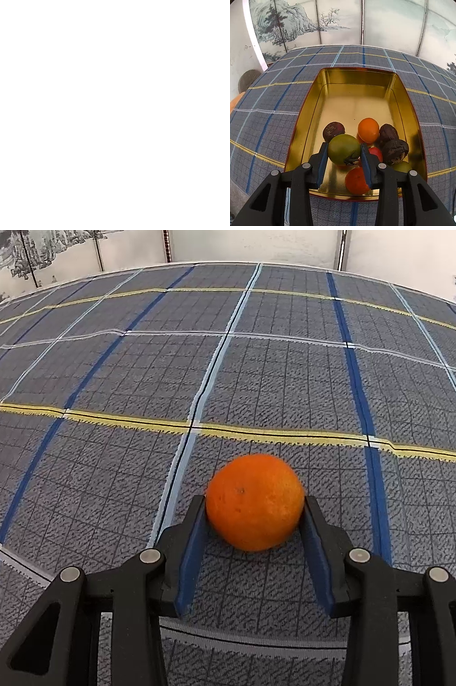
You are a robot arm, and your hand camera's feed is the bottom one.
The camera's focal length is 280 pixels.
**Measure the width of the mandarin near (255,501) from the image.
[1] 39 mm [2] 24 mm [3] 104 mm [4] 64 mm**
[1] 39 mm

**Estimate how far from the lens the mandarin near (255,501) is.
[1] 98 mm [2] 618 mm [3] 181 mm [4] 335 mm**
[1] 98 mm

